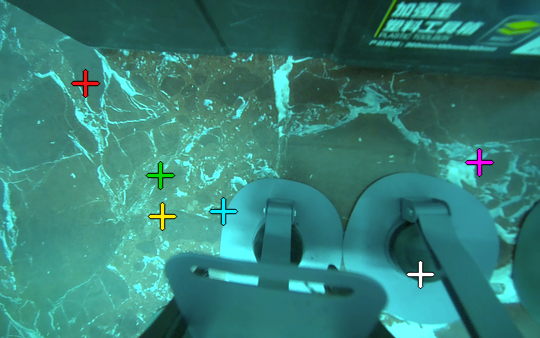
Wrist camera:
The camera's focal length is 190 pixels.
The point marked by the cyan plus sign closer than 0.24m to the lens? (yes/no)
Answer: Yes
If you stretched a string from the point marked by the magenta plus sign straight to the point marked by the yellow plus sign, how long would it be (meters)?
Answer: 0.214
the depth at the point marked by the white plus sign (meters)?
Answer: 0.109
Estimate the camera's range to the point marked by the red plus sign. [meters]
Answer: 0.163
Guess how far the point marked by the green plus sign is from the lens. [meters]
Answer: 0.148
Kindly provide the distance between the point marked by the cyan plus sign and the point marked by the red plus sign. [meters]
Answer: 0.159
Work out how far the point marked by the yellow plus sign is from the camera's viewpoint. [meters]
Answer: 0.147
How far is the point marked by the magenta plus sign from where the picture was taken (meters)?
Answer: 0.114
